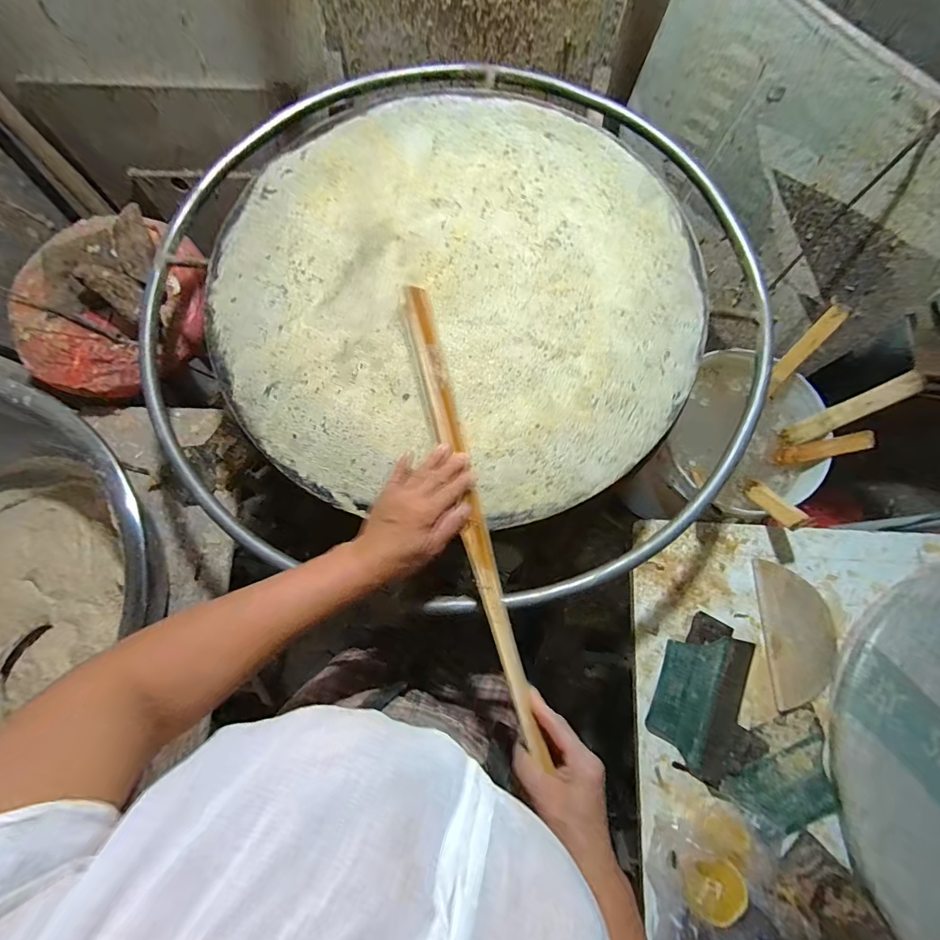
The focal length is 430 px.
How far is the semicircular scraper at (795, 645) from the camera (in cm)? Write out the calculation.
Opposite edges: (765, 559), (790, 710)
Physical span across the line of sight ≈ 23.1 cm
Span in pixels = √((790 − 765)² + (710 − 559)²) = 153 px
Distance = focal length × physical span ÷ span in pixels = 430 × 23.1 ÷ 153 = 64.9 cm
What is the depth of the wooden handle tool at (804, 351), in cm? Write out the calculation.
Opposite edges: (846, 307), (768, 390)
Physical span across the line of sight ≈ 18.9 cm
Span in pixels = √((846 − 768)² + (390 − 307)²) = 114 px
Distance = focal length × physical span ÷ span in pixels = 430 × 18.9 ÷ 114 = 71.3 cm
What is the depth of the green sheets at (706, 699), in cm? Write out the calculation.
Opposite edges: (726, 625), (686, 770)
Physical span across the line of sight ≈ 21.8 cm
Span in pixels = √((726 − 686)² + (770 − 625)²) = 150 px
Distance = focal length × physical span ÷ span in pixels = 430 × 21.8 ÷ 150 = 62.5 cm
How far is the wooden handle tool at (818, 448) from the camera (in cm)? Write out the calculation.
Opposite edges: (774, 459), (875, 441)
Physical span across the line of sight ≈ 17.1 cm
Span in pixels = √((875 − 774)² + (459 − 441)²) = 103 px
Distance = focal length × physical span ÷ span in pixels = 430 × 17.1 ÷ 103 = 71.4 cm
